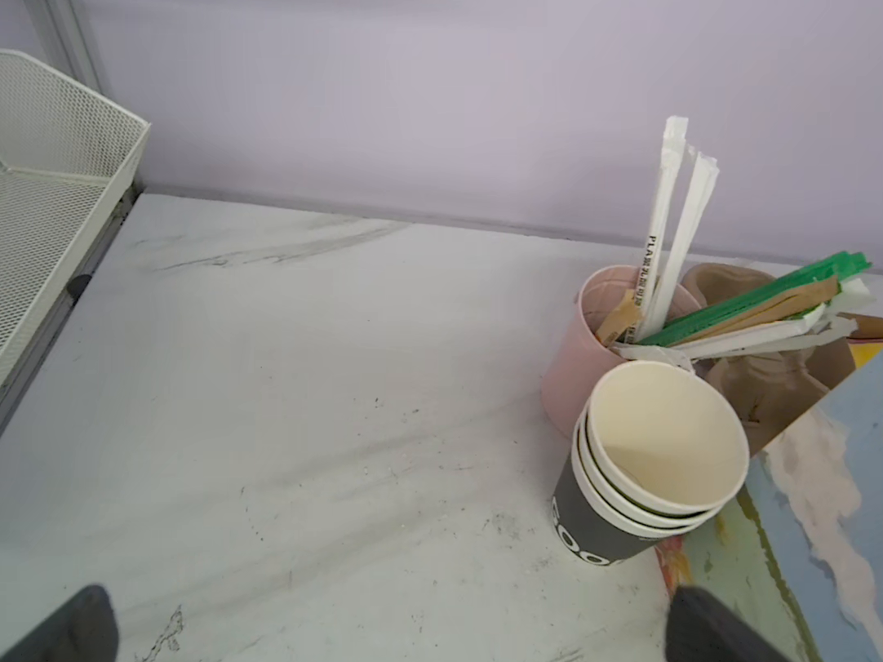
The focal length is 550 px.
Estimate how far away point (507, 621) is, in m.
0.382
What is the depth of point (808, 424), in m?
0.275
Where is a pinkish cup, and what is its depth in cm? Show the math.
Pixel: (583, 360)
Endpoints: (558, 430), (626, 265)
Size in pixels = √((626 - 558)² + (430 - 265)²) = 178 px
Physical size ≈ 14.0 cm
Depth = focal length × physical size / size in pixels = 550 × 14.0 / 178 = 43.3 cm
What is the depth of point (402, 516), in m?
0.423
